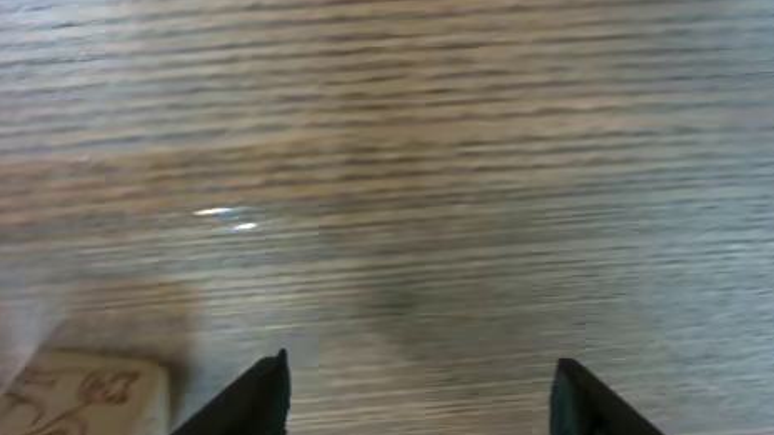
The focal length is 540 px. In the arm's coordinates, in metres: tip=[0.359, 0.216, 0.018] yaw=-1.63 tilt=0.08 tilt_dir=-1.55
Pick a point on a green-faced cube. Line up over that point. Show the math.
Green-faced cube: at (59, 404)
Spot straight below the gripper: (409, 290)
Error right in the image ~ -0.075 m
Error up in the image ~ -0.018 m
Image right, in the arm's axes = (cos(yaw), sin(yaw)) = (cos(-1.63), sin(-1.63)) = (-0.059, -0.998)
Image up, in the arm's axes = (-sin(yaw), cos(yaw)) = (0.998, -0.059)
Move = error right * image right + error up * image up = -0.075 * (-0.059, -0.998) + (-0.018) * (0.998, -0.059) = (-0.014, 0.076) m
New position = tip + move = (0.359, 0.216) + (-0.014, 0.076) = (0.345, 0.292) m
Length of the move = sqrt((-0.014)**2 + 0.076**2) = 0.077 m
Lined up before moving (within 0.02 m)? 0.077 >= 0.02, so no
